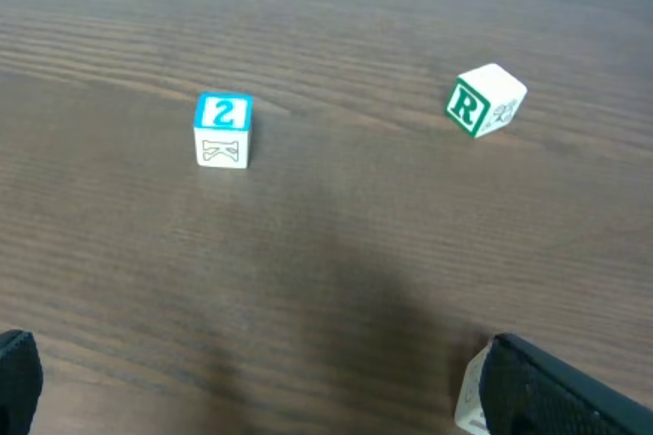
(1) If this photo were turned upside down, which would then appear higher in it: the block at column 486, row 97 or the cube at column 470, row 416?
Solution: the cube
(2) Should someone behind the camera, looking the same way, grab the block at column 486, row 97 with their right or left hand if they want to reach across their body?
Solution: left
